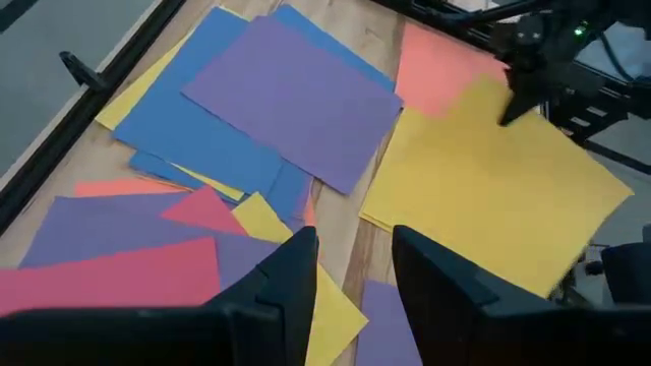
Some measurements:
The 3D distance between the surface at x=573, y=229 and the surface at x=620, y=98 comes to 43.1 centimetres.
In this image, the depth of the surface at x=99, y=23 is roughly 137.5 centimetres.
The distance from the camera to the surface at x=410, y=278 is 8.9 centimetres.
The estimated depth of the surface at x=94, y=75 from the camera is 45.2 centimetres.
Measured from the camera, the farther of the surface at x=85, y=210 and the surface at x=223, y=125 is the surface at x=223, y=125.
